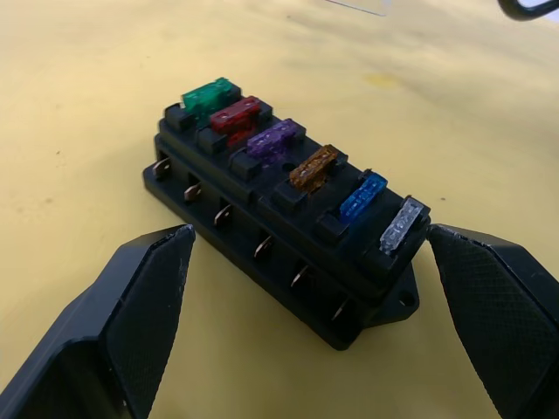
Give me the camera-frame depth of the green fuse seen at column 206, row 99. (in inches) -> 4.8
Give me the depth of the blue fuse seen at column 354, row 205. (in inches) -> 4.0
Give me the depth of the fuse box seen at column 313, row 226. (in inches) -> 3.9
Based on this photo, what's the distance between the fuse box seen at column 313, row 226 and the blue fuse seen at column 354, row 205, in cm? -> 1.4
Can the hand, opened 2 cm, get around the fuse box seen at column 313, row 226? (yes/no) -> no
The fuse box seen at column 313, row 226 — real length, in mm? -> 107
